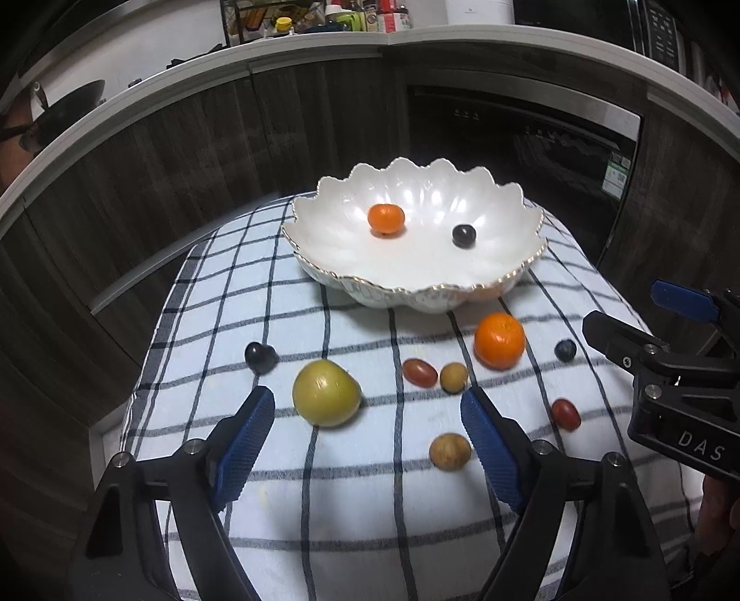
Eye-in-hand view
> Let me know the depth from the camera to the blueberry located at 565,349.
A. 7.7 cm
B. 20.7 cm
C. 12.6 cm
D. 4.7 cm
B
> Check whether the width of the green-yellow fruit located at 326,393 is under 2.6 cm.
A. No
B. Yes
A
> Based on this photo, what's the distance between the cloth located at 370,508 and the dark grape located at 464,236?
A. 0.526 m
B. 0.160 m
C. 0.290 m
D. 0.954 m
C
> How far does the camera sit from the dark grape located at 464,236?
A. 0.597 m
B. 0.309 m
B
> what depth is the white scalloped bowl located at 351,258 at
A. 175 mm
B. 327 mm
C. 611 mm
B
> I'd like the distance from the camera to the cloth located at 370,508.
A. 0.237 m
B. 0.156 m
B
